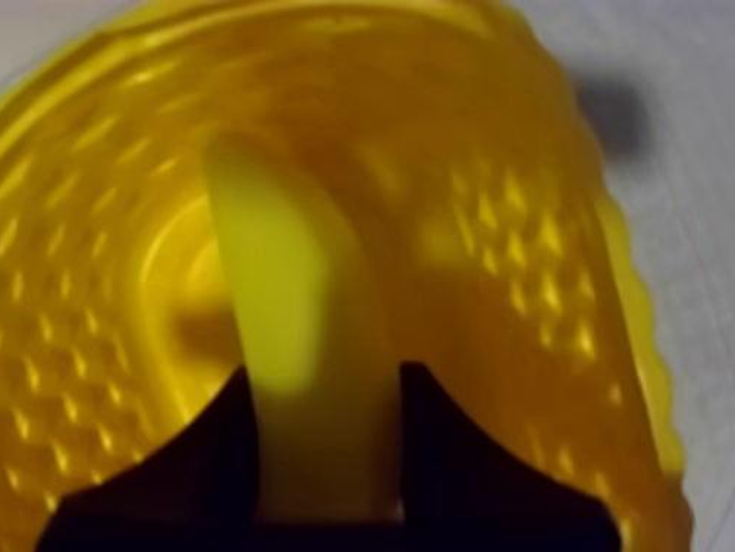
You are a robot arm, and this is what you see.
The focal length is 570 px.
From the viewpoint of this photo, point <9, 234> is 151 mm away.
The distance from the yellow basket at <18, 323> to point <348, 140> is 128 mm.
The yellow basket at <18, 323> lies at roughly 160 mm from the camera.
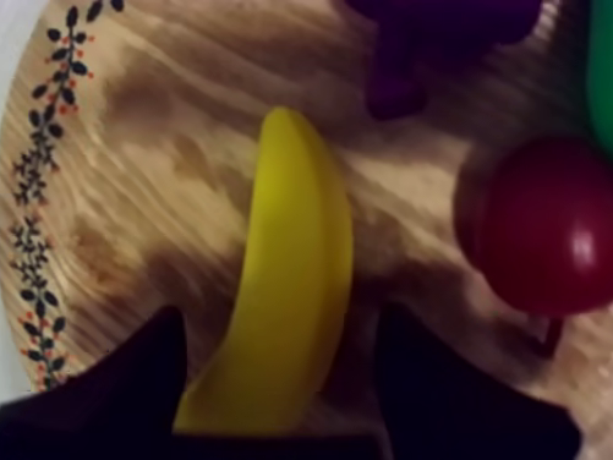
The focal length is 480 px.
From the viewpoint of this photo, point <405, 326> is 112 mm away.
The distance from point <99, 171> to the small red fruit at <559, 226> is 144 mm.
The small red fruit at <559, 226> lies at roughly 97 mm from the camera.
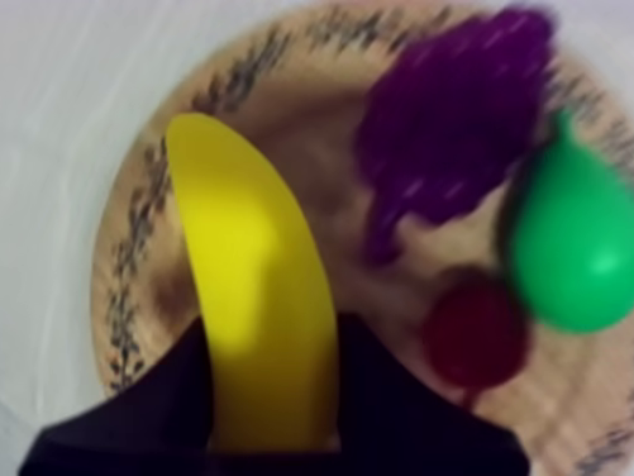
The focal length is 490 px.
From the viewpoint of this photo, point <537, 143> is 199 mm away.
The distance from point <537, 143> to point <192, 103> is 166 mm.
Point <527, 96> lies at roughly 174 mm from the camera.
